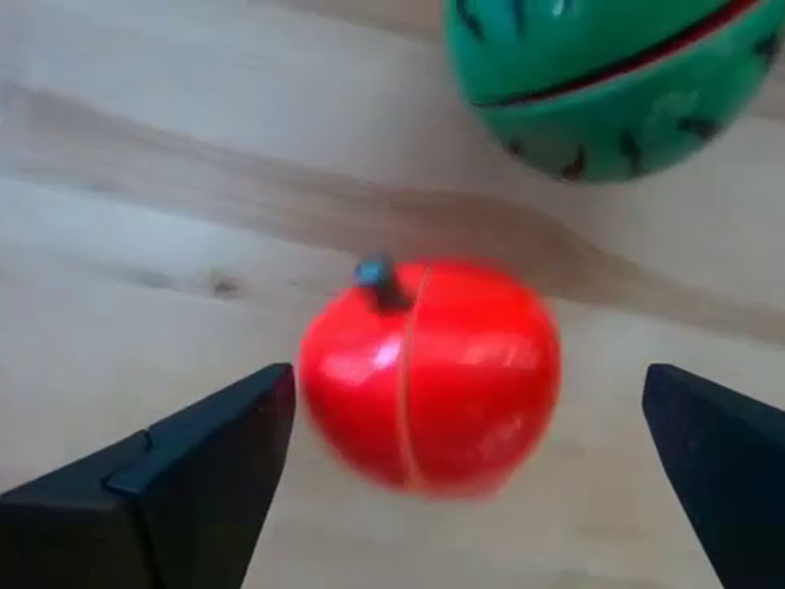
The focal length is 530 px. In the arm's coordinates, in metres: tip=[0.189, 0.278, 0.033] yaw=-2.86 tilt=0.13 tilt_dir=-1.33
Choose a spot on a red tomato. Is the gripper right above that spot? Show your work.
Red tomato: at (429, 375)
Where the gripper would land: (483, 391)
Offset right in the image: about -0.011 m
Offset up in the image: about 0.005 m
Image right, in the arm's axes = (cos(yaw), sin(yaw)) = (cos(-2.86), sin(-2.86)) = (-0.961, -0.278)
Image up, in the arm's axes = (-sin(yaw), cos(yaw)) = (0.278, -0.961)
Move = offset right * image right + offset up * image up = -0.011 * (-0.961, -0.278) + 0.005 * (0.278, -0.961) = (0.012, -0.002) m
Goal = tip + move = (0.189, 0.278) + (0.012, -0.002) = (0.201, 0.276) m
Length of the move = sqrt(0.012^2 + (-0.002)^2) = 0.012 m
Lined up (within 0.02 m)? 0.012 < 0.02, so yes
